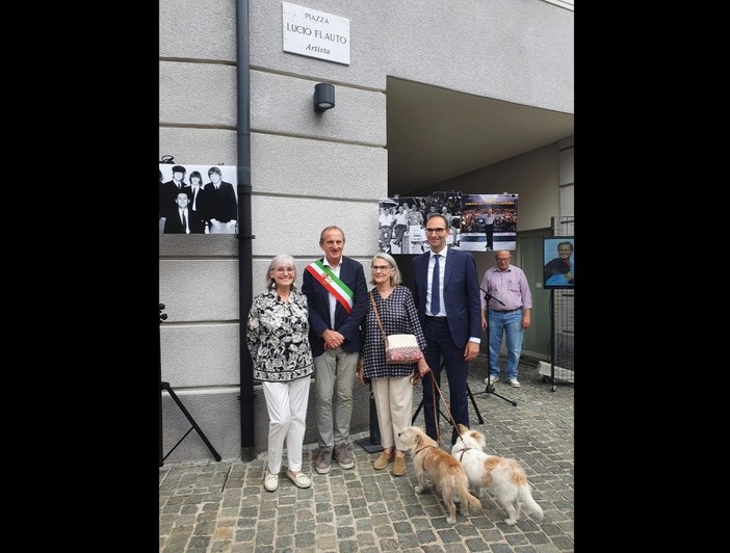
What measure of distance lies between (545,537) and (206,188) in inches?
154

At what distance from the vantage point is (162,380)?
402 cm

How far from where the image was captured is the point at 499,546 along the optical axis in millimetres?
2705

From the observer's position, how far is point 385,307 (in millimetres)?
3842

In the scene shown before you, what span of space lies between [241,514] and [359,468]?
1.12 m

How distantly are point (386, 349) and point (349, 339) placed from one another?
35 cm

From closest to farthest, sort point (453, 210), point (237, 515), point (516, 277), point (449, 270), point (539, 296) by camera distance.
point (237, 515)
point (449, 270)
point (453, 210)
point (516, 277)
point (539, 296)

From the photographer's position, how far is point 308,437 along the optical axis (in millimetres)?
4422

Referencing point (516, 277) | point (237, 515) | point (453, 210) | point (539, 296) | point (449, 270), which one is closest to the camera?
point (237, 515)

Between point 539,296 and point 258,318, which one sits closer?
point 258,318

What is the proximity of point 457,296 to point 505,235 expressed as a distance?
192 centimetres

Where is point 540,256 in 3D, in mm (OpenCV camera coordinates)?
(3328, -385, 7977)

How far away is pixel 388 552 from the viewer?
2676 mm

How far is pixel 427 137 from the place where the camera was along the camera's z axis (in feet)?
23.7

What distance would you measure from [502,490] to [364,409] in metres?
2.10

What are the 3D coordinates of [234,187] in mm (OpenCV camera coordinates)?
(-1259, -857, 4051)

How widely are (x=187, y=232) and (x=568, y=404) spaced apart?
5.03m

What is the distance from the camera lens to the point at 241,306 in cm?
412

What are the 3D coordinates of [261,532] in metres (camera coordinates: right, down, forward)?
(-0.71, 1.77, 2.90)

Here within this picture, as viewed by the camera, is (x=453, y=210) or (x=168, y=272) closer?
(x=168, y=272)

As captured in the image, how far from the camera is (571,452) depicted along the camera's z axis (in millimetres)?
4121

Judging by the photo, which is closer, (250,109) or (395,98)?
(250,109)

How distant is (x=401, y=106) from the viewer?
5809mm
